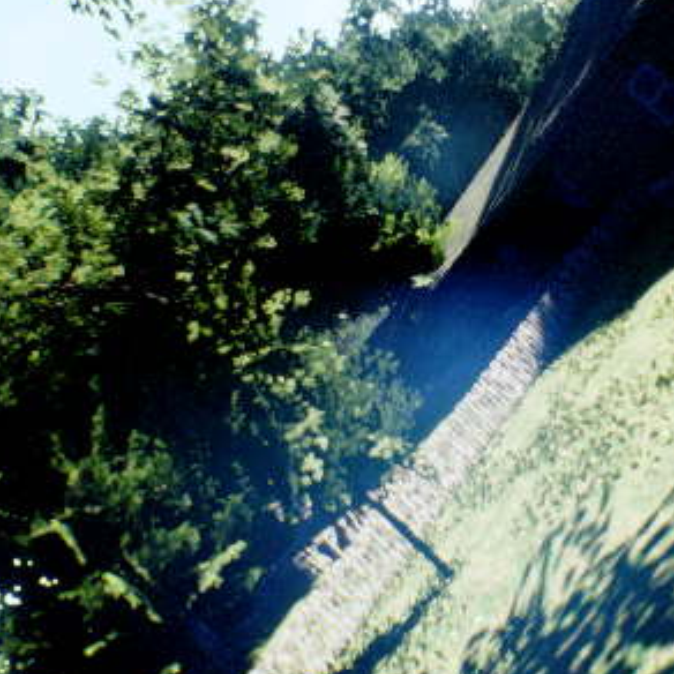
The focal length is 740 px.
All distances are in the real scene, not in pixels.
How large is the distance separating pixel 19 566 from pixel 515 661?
25.9 meters

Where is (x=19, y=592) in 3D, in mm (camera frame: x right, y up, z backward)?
(-10519, -8457, -28726)

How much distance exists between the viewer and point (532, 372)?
2056 cm

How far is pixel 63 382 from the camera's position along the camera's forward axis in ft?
101

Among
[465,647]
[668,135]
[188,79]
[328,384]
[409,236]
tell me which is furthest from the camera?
[409,236]

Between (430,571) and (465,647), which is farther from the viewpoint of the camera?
(430,571)

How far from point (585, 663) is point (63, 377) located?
29.1 metres

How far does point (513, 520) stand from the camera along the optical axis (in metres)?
12.4

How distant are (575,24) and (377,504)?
54.3ft

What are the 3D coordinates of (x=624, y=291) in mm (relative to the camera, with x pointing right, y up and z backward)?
(7578, 1192, -18483)

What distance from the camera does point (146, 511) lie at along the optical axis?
29350 millimetres

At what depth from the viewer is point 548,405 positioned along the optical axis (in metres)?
16.7

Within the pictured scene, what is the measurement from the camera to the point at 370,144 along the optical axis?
1630 inches

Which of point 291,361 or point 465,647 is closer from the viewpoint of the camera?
point 465,647

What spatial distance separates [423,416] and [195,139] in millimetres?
19119

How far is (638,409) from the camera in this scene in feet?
34.9

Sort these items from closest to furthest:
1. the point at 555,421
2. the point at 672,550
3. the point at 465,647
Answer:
the point at 672,550 → the point at 465,647 → the point at 555,421

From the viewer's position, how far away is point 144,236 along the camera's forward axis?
38.9m

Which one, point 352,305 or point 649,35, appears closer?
point 649,35

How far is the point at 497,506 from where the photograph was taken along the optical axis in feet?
46.2

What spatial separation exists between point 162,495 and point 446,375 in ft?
57.0

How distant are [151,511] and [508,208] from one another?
17.9 m

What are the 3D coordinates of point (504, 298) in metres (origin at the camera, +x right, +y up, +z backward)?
(7.94, 1.86, -33.87)
